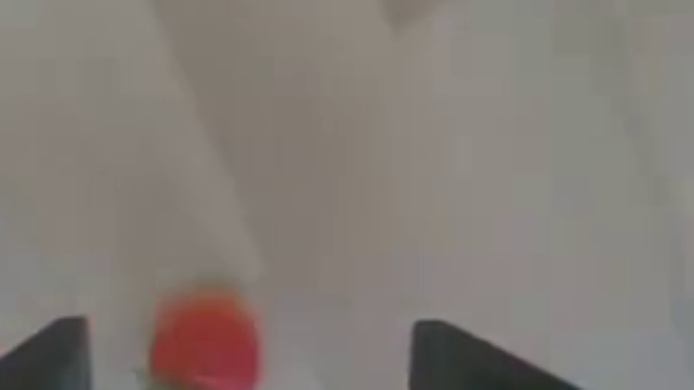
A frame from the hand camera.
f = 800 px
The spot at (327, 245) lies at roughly 0.187 m from the camera.
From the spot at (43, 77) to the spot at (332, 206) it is 0.071 m.
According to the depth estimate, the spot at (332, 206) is 0.186 m from the camera.
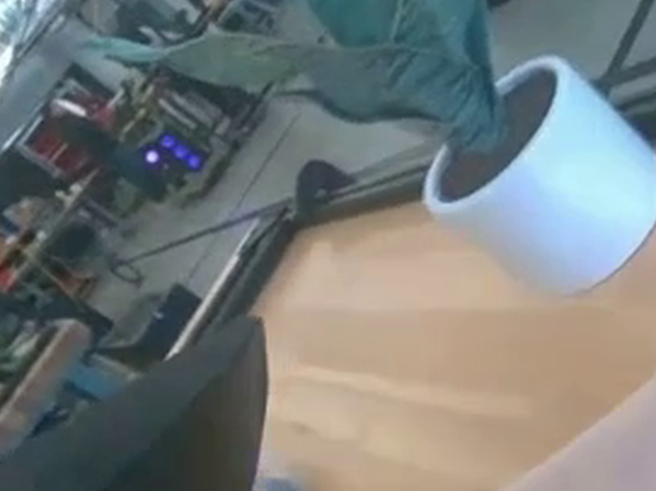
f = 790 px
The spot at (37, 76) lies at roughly 4.031 m from the camera.
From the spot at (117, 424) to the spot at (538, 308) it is 0.333 m.
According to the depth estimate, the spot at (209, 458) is 0.081 m from the camera.
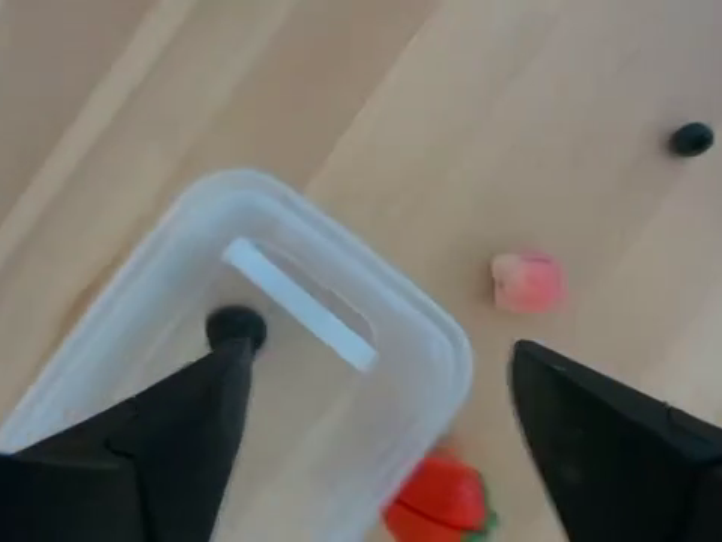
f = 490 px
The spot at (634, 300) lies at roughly 0.246 m from the camera.
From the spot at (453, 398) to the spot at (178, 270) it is 0.142 m.
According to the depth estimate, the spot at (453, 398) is 0.237 m from the camera.
